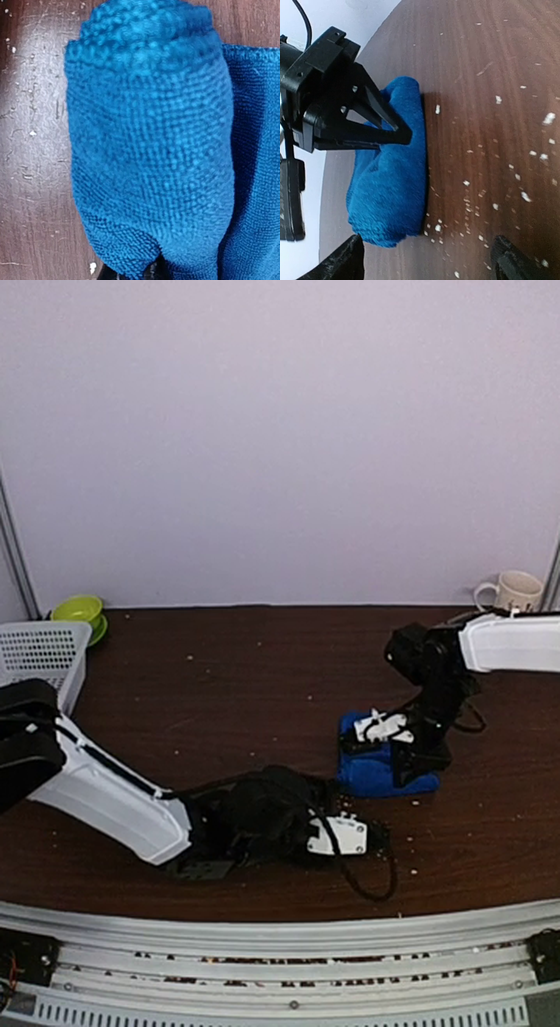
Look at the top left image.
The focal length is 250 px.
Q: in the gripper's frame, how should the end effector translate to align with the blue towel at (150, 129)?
Right by 0.2 cm / up by 6.4 cm.
